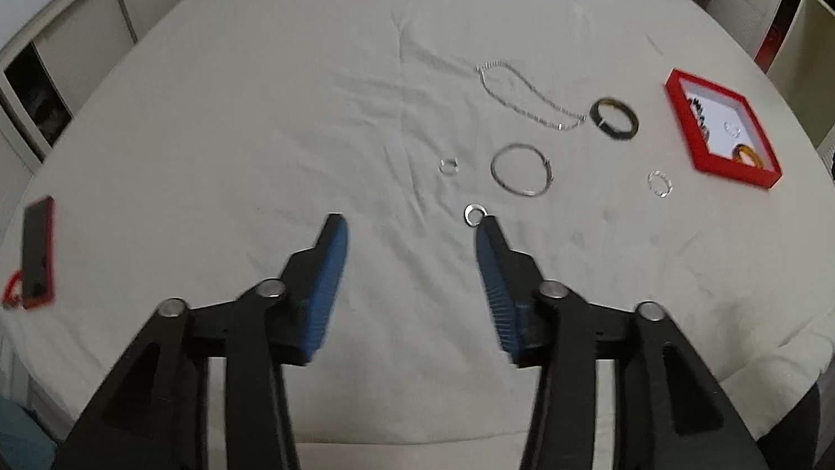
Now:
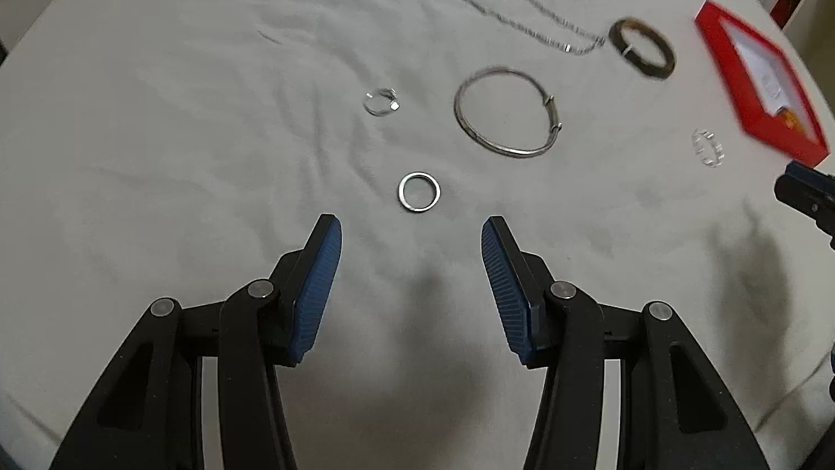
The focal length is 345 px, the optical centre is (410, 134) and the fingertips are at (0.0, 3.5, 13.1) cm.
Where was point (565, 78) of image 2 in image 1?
[558, 148]
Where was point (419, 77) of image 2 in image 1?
[469, 151]
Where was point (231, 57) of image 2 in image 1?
[346, 135]
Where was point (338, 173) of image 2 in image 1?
[431, 208]
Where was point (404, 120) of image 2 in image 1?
[463, 177]
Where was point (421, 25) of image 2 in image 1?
[467, 116]
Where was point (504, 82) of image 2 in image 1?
[519, 152]
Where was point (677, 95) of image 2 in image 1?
[638, 150]
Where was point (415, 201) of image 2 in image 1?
[474, 221]
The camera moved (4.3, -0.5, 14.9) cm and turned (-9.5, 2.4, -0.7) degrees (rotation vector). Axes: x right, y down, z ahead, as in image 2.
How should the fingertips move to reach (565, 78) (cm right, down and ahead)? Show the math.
Same point in image 1: (558, 148)
Lens distortion: too large to triangulate
Estimated depth ≈ 23.0 cm
Right of the camera ≈ 11.3 cm
Down from the camera ≈ -4.0 cm
From the fingertips = (right, down, depth) - fingertips = (11.3, -4.0, 23.0) - (0.0, 3.5, 13.1) = (11.3, -7.5, 9.9) cm
Between the fingers? no
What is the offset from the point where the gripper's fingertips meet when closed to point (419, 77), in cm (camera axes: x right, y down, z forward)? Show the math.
Same point in image 1: (469, 151)
Lens distortion: small
Corrected for the turn = (469, 151) rotated by (9.5, -2.4, 0.7) degrees = (455, 94)
Shift in x = 455 - 419 = 36 px
Pixels from centre = 455 - 410 = 45 px
Depth = (focal length · move right - pixels from centre · move ahead) / shift = (345 · 4.3 - 45 · 14.9) / 36 = (1483.5 - 670.5) / 36 = 813 / 36 = 22.6 cm
Right of the camera = (x - centre x) · depth / focal length = (419 - 410) · 22.6 / 345 = 0.6 cm
Down from the camera = (y - centre y) · depth / focal length = (77 - 134) · 22.6 / 345 = -3.7 cm
From the fingertips = (right, down, depth) - fingertips = (0.6, -3.7, 22.6) - (0.0, 3.5, 13.1) = (0.6, -7.2, 9.5) cm
Between the fingers? no
